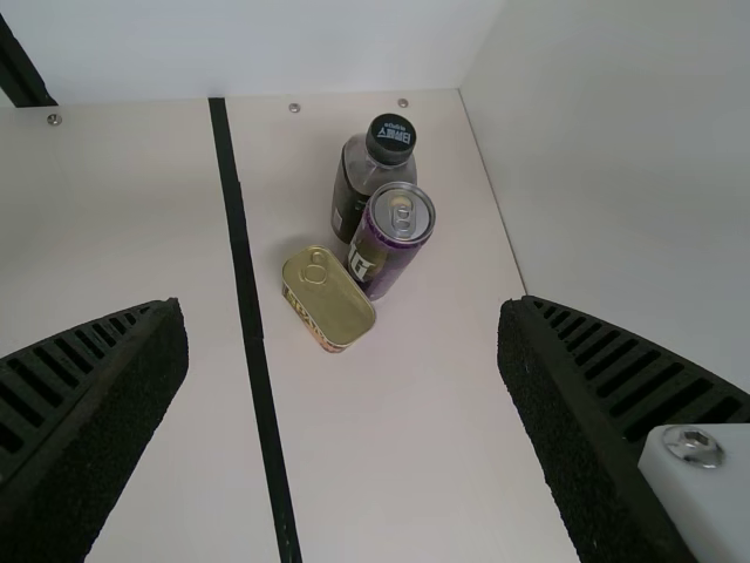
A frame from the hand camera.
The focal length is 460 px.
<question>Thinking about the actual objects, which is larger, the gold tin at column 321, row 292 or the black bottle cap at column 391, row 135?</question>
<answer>The gold tin.</answer>
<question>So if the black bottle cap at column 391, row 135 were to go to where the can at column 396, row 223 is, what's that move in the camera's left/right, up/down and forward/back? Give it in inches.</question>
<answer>Right 0.1 inches / down 2.8 inches / back 0.4 inches.</answer>
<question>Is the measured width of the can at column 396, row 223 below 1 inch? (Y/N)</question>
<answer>N.</answer>
